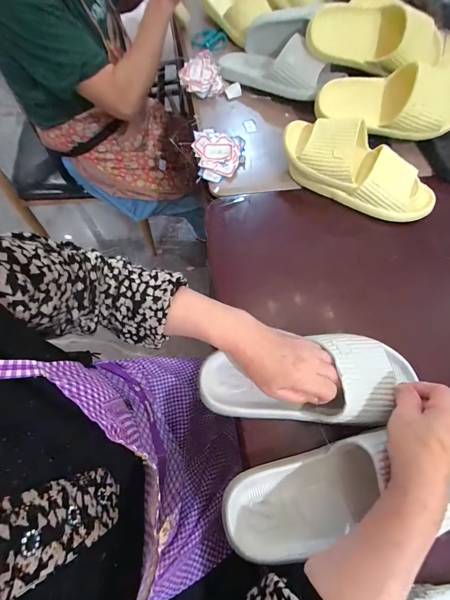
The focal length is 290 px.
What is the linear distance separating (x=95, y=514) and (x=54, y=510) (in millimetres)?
42

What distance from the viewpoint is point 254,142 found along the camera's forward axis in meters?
0.584

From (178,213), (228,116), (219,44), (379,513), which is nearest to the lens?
(379,513)

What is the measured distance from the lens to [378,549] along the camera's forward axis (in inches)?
9.35

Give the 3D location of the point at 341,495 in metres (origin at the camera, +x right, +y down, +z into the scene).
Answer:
(0.126, 0.211, 0.316)

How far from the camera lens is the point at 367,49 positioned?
0.564 meters

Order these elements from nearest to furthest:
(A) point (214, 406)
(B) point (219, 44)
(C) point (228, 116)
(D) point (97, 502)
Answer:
(D) point (97, 502) → (A) point (214, 406) → (C) point (228, 116) → (B) point (219, 44)

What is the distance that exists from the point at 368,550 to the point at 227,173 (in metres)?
0.545

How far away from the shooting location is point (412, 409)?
11.64 inches

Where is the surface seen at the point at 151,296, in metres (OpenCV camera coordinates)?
(-0.084, -0.004, 0.332)

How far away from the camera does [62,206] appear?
1.453 m

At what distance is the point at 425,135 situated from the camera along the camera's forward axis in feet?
1.802

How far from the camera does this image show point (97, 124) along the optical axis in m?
0.782

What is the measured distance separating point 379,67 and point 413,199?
0.921 feet

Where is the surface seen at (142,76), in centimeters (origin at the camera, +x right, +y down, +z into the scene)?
(-17.4, -47.2, 61.6)

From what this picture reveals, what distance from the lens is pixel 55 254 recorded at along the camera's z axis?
0.289m

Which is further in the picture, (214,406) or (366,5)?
(366,5)

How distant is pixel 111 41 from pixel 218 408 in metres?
0.849

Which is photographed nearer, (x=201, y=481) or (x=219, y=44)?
(x=201, y=481)

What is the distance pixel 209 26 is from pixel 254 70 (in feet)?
0.803

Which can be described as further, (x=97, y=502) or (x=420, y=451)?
(x=420, y=451)

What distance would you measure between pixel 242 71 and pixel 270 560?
2.756 ft

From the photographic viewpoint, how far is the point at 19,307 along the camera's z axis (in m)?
0.229
